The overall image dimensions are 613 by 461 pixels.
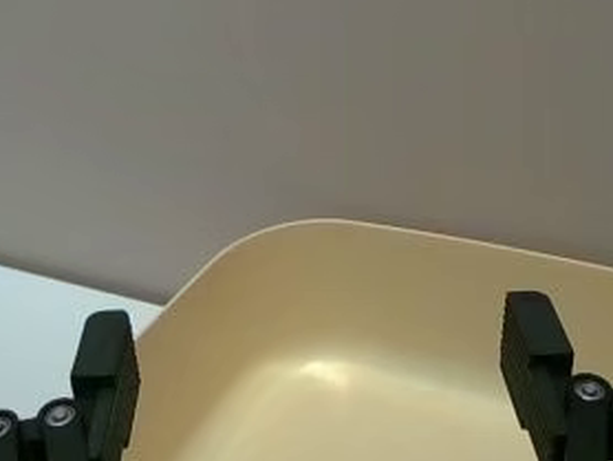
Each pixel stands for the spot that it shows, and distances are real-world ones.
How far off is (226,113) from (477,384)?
0.171 m

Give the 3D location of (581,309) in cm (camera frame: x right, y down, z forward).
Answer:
(11.4, 3.2, 36.7)

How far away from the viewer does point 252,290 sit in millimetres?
412

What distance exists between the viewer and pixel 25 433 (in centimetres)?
15.2

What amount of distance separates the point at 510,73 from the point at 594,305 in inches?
4.15

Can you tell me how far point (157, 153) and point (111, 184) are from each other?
44 millimetres

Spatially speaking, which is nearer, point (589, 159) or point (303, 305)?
point (589, 159)

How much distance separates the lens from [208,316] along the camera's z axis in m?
0.395

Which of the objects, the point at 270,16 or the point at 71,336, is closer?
the point at 270,16

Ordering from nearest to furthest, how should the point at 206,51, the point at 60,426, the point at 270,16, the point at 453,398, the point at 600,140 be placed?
the point at 60,426 → the point at 600,140 → the point at 270,16 → the point at 206,51 → the point at 453,398

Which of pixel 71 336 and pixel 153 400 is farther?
pixel 71 336

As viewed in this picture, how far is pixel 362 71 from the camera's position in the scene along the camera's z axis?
35.5 cm

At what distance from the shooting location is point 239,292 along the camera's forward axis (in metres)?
0.408

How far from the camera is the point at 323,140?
386 mm

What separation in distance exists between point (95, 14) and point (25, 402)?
20.0cm

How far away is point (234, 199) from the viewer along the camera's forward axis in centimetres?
43.4

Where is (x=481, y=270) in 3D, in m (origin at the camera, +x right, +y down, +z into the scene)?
(0.076, 0.017, 0.381)

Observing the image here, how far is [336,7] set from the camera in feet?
1.118

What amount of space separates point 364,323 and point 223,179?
98mm

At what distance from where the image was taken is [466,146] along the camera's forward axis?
1.167 feet

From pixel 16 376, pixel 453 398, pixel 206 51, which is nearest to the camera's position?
pixel 206 51

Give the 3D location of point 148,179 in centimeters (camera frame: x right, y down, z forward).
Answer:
(-8.2, -2.7, 45.1)

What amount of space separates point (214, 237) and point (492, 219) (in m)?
0.153
